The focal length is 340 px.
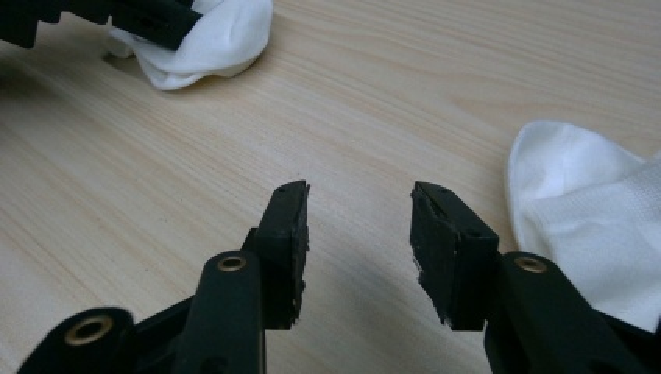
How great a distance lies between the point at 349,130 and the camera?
16.3cm

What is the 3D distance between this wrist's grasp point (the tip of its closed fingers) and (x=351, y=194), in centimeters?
3.2

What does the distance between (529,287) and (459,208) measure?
0.025m

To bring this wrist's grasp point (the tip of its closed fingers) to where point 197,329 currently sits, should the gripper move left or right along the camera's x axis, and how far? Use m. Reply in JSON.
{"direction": "left", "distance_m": 0.030}

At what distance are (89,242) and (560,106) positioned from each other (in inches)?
8.76

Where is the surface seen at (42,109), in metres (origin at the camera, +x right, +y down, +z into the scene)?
(-0.153, -0.041, 0.179)

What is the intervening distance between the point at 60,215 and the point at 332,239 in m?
0.117

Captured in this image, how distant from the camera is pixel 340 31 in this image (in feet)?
0.675

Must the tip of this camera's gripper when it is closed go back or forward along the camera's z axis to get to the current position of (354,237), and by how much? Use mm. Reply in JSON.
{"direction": "forward", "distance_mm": 21}

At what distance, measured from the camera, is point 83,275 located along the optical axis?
129 millimetres

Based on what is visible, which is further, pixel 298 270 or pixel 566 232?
pixel 566 232

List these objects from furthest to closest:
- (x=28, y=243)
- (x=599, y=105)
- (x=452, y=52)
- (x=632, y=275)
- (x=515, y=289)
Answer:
(x=452, y=52) > (x=599, y=105) > (x=28, y=243) > (x=632, y=275) > (x=515, y=289)

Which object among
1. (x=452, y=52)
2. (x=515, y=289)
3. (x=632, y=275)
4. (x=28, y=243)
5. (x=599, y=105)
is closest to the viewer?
(x=515, y=289)

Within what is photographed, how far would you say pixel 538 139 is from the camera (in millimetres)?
138

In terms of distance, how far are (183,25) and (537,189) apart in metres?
0.183

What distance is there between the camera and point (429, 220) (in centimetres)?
8.4

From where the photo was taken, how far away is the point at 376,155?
0.155m

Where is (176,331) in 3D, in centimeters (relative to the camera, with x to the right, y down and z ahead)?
(-3.0, 2.8, 6.5)

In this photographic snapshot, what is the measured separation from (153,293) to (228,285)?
8.0 centimetres

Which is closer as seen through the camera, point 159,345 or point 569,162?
point 159,345

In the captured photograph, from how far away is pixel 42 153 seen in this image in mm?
163

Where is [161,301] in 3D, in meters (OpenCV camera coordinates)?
(-0.061, 0.042, 0.123)

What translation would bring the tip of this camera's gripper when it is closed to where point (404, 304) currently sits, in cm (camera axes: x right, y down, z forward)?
(1.7, 3.5, 0.7)

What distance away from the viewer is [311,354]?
11.1 cm

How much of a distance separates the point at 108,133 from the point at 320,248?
12.4 cm

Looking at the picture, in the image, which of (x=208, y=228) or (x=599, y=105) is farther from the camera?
(x=599, y=105)

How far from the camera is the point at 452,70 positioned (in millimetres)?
184
